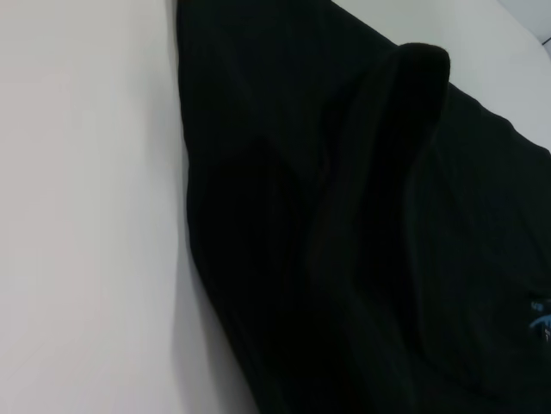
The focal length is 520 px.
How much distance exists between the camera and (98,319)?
0.175m

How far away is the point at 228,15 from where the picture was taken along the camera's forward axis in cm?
32.5

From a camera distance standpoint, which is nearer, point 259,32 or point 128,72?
point 128,72

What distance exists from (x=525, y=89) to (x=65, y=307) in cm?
76.2

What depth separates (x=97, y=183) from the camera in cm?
20.3

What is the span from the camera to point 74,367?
0.162 m

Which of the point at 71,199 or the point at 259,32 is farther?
the point at 259,32

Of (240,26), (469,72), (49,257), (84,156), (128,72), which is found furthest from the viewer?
(469,72)

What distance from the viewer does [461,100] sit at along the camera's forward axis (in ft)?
1.726

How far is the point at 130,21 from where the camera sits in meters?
0.268

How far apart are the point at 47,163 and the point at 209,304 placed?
8.0 centimetres

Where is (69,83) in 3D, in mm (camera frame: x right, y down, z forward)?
(-83, -53, 220)

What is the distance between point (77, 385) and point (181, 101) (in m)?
0.148

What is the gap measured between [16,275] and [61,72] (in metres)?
0.096

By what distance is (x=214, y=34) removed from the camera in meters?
0.301

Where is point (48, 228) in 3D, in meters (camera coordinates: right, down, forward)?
(-0.075, 0.006, 0.180)

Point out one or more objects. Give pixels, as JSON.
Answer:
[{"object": "shirt", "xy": [362, 241]}]

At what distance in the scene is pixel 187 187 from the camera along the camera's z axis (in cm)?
23.3
